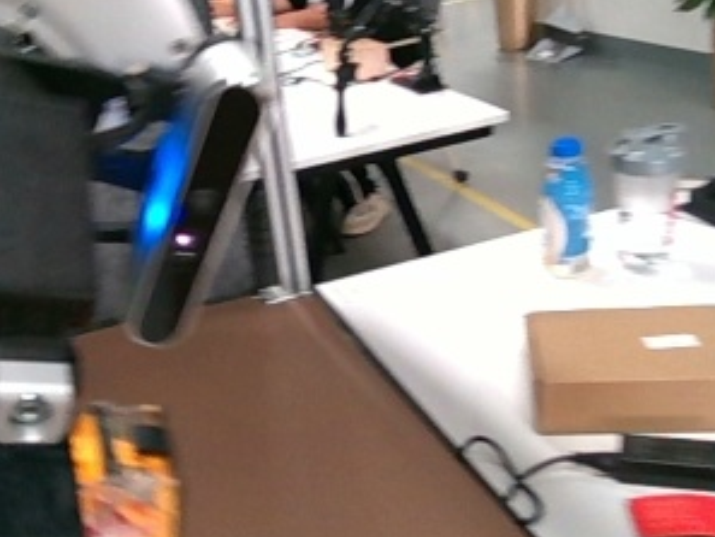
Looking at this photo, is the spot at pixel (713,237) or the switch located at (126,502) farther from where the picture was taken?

the spot at pixel (713,237)

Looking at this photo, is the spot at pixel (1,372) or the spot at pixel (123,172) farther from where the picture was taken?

the spot at pixel (123,172)

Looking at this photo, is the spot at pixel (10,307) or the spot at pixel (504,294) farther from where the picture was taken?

the spot at pixel (504,294)

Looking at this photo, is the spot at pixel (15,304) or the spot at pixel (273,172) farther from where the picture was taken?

the spot at pixel (273,172)

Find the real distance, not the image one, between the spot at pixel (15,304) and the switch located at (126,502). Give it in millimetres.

64 mm

